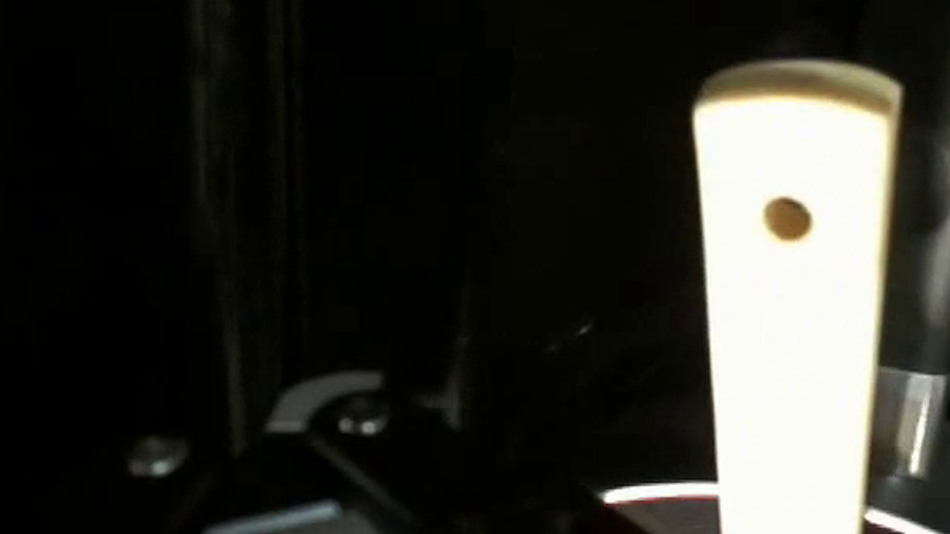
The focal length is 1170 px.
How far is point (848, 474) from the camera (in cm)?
18.5
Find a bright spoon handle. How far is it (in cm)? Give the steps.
Position in the image: (796, 335)
Opposite edges: (706, 315), (883, 315)
Span in the image = 883 − 706 = 177 px
Actual span ≈ 2.5 cm
Depth = focal length × actual span ÷ span in the image = 1170 × 2.5 ÷ 177 = 16.5 cm
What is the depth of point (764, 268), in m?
0.167
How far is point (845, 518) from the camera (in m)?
0.190
